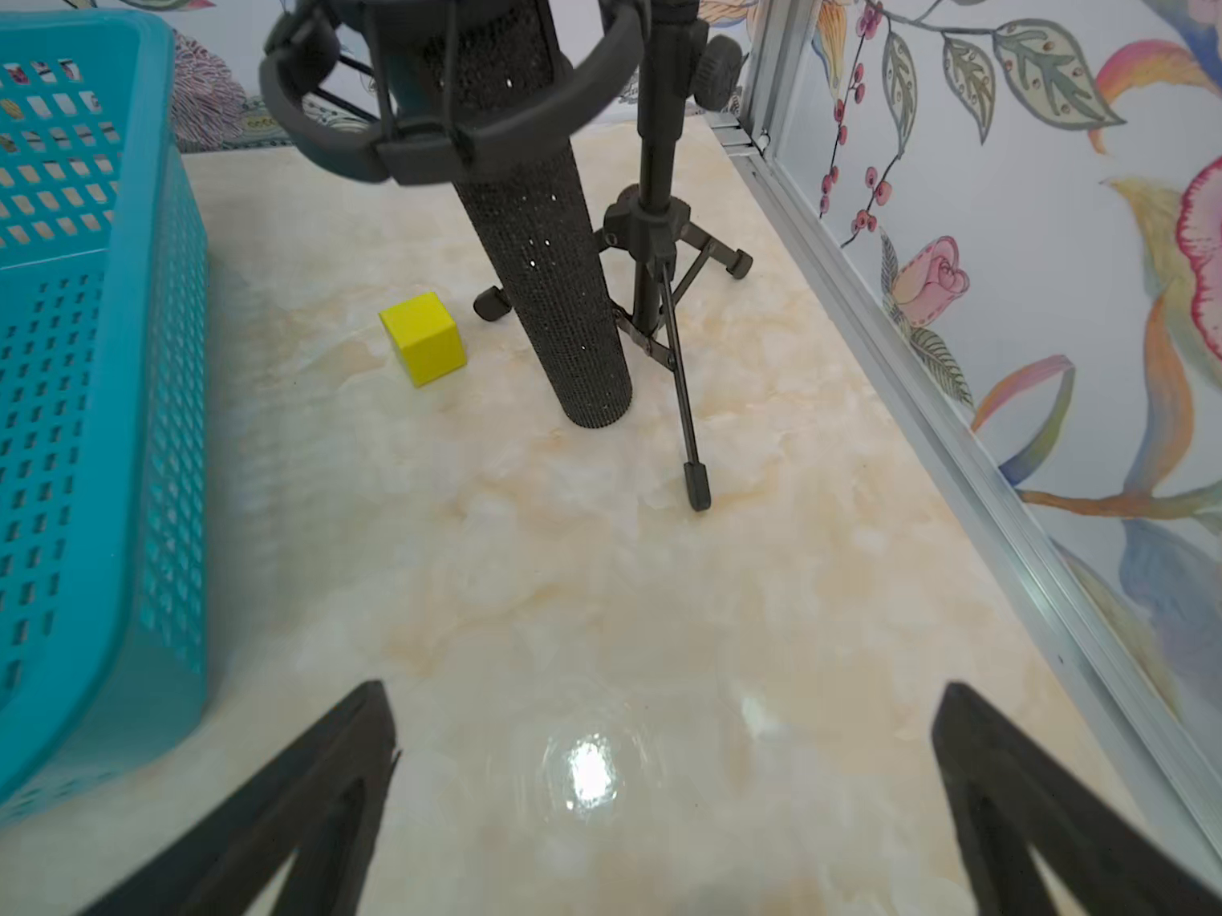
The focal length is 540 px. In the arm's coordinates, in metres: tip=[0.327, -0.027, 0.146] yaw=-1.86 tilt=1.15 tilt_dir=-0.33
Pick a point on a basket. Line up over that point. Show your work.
Basket: pixel (59, 225)
Spot straight below the gripper: (643, 805)
Gap right in the image ≈ -0.329 m
Gap up in the image ≈ 0.236 m
Image right, in the arm's axes = (cos(yaw), sin(yaw)) = (cos(-1.86), sin(-1.86)) = (-0.285, -0.958)
Image up, in the arm's axes = (-sin(yaw), cos(yaw)) = (0.958, -0.285)
Move = gap right × image right + gap up × image up = -0.329 × (-0.285, -0.958) + 0.236 × (0.958, -0.285) = (0.320, 0.248) m
Target = tip + move = (0.327, -0.027) + (0.320, 0.248) = (0.647, 0.221) m
Distance to move = √(0.320² + 0.248²) = 0.405 m
Lined up before moving (within 0.02 m)? 0.405 ≥ 0.02, so no
